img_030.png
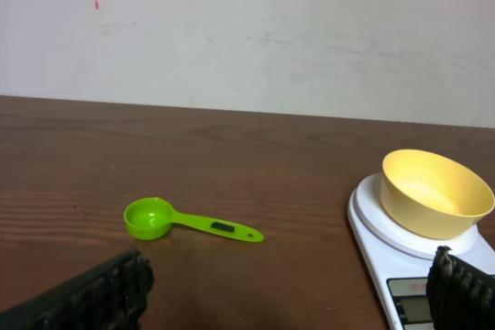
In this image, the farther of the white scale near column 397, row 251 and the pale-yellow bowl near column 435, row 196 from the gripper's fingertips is the pale-yellow bowl.
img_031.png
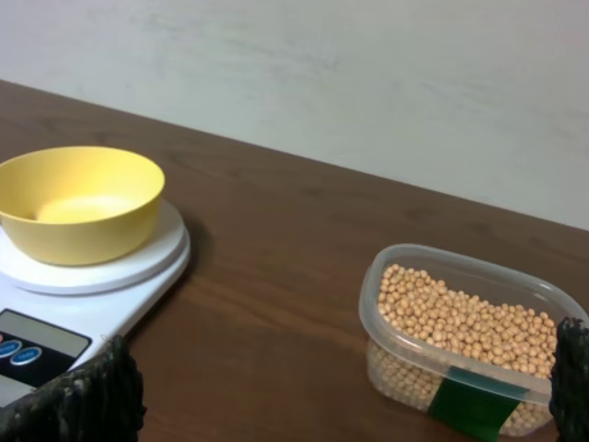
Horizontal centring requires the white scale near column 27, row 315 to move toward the right.
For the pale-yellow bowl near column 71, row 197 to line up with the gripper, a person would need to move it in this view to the right.
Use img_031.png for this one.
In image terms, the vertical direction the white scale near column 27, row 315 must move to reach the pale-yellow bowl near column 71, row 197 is up.
